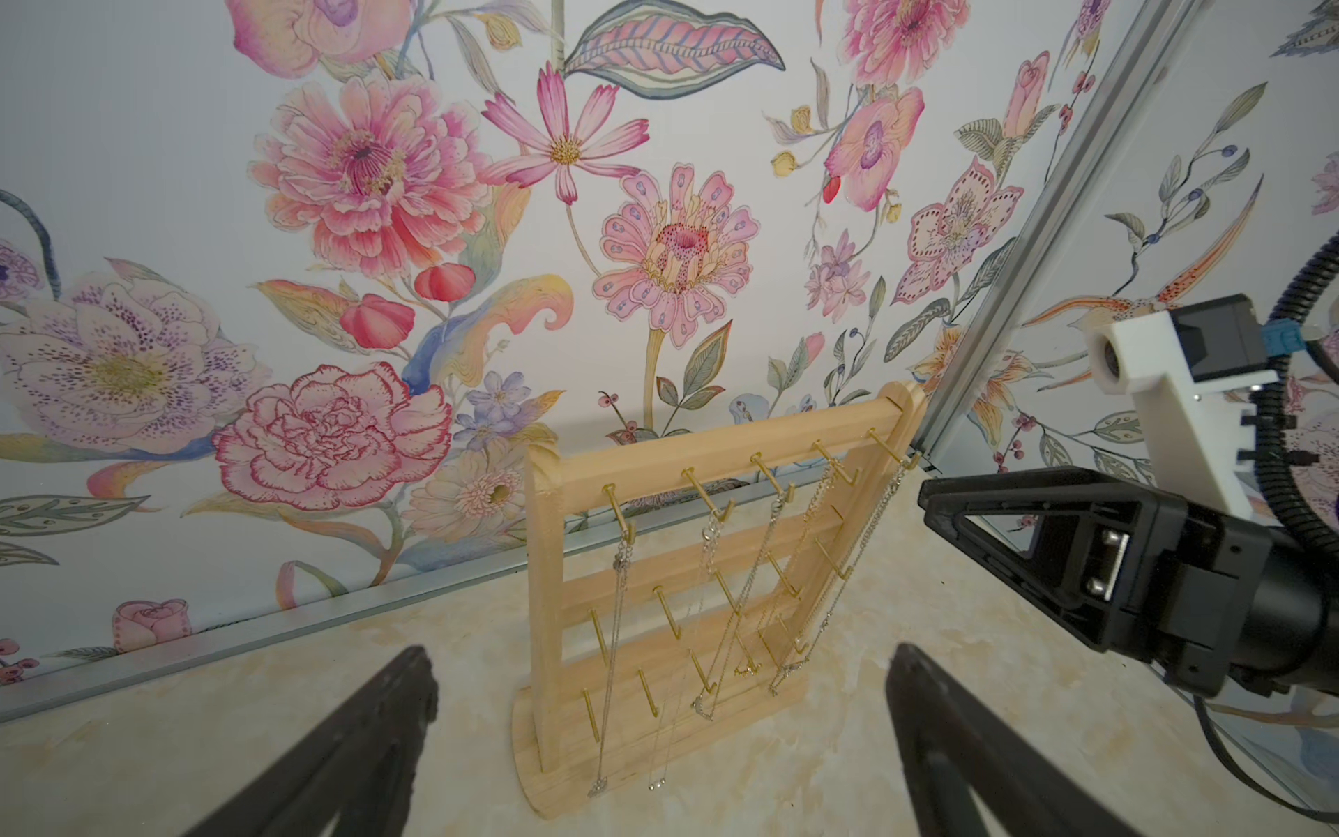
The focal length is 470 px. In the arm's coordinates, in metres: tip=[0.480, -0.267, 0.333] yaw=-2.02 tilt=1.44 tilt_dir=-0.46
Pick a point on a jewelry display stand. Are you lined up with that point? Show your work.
Jewelry display stand: pixel (597, 748)
Spot straight below the gripper: below the image
Gap right in the image ≈ -0.007 m
Gap up in the image ≈ 0.105 m
Image right, in the arm's axes = (cos(yaw), sin(yaw)) = (cos(-2.02), sin(-2.02)) = (-0.434, -0.901)
Image up, in the arm's axes = (-sin(yaw), cos(yaw)) = (0.901, -0.434)
Move = gap right · image right + gap up · image up = -0.007 · (-0.434, -0.901) + 0.105 · (0.901, -0.434) = (0.098, -0.039) m
Target = tip + move = (0.480, -0.267) + (0.098, -0.039) = (0.578, -0.306) m
Length of the move = √(0.098² + (-0.039)²) = 0.105 m
Lined up (within 0.02 m)? 0.105 ≥ 0.02, so no
